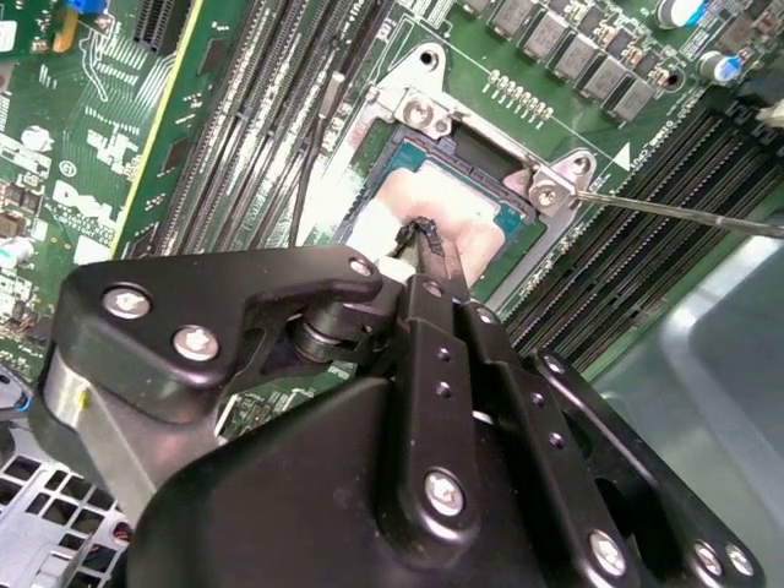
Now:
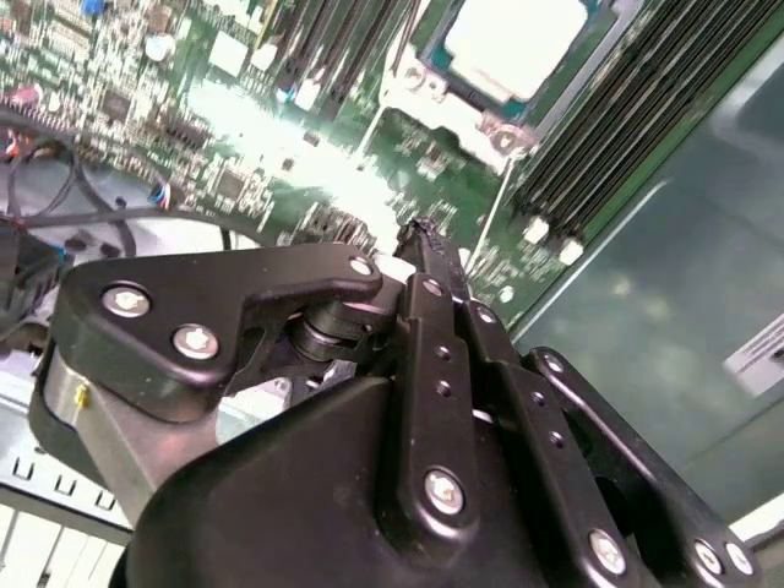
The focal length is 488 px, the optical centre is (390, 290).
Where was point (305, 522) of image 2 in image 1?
on the gripper
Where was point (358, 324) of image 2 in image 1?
moved
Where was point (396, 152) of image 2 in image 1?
hidden
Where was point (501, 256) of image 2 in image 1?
hidden
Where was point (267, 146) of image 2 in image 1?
hidden
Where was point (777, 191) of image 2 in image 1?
[723, 488]
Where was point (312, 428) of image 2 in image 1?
on the gripper
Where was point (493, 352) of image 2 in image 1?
on the gripper
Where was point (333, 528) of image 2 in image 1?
on the gripper
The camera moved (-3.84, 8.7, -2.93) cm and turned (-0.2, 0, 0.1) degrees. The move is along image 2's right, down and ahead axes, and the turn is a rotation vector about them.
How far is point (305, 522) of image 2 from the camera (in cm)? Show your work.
In image 1: it moves with the camera, so can't triangulate
Depth ≈ 6.0 cm
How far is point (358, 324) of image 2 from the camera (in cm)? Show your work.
In image 1: it moved, so can't triangulate
Depth ≈ 11.4 cm
